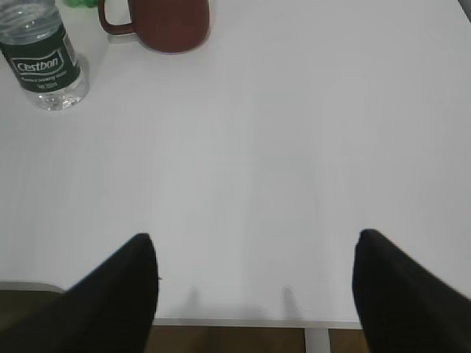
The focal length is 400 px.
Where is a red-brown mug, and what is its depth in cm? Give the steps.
Pixel: (170, 26)
Edges: (102, 26), (209, 26)
Size in pixels = 209 - 102 = 107 px
Physical size ≈ 11.2 cm
Depth = focal length * physical size / size in pixels = 400 * 11.2 / 107 = 41.9 cm
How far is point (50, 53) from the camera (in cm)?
33.3
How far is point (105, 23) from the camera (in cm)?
42.5
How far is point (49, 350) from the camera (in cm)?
6.6
